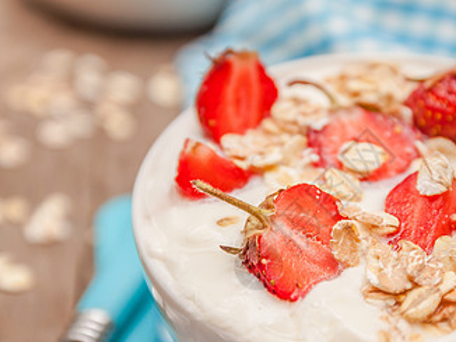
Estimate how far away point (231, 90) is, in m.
0.41
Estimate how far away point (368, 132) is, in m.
0.41
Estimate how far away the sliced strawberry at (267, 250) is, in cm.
36.5
